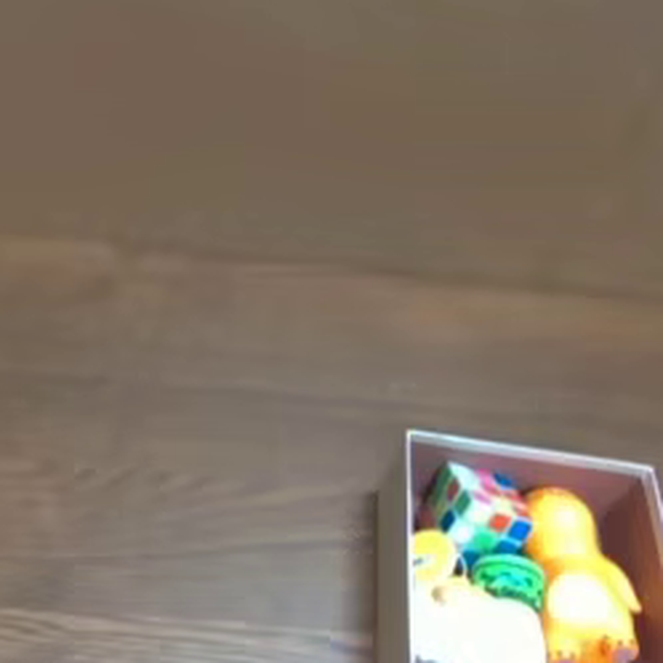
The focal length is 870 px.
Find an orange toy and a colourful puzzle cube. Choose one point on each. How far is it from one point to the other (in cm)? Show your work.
Orange toy: at (584, 619), depth ≈ 59.2 cm
Colourful puzzle cube: at (472, 507), depth ≈ 62.0 cm
Offset across the image ≈ 10.1 cm
Depth offset = 62.0 − 59.2 = 2.8 cm
Total distance = √(offset across the image² + depth offset²) = √(10.1² + 2.8²) = 10.5 cm
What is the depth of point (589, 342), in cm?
84.9
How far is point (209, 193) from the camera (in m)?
0.798
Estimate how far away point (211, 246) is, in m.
0.851
